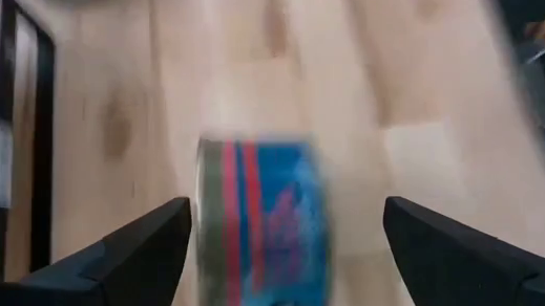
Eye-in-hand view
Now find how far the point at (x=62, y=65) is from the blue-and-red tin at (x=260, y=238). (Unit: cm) 17.5
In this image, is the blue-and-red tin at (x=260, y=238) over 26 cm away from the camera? no
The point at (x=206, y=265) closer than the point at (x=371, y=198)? yes
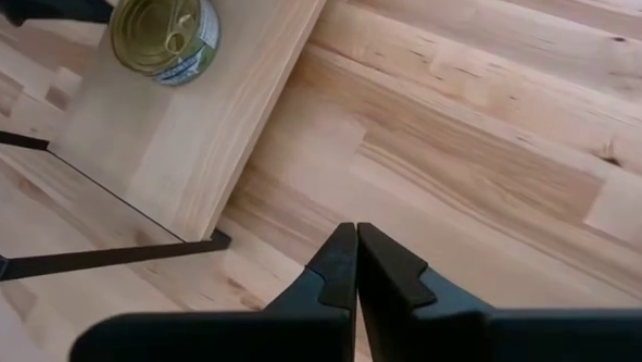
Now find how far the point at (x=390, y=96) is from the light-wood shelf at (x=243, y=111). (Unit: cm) 12.1
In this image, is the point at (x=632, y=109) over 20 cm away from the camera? yes
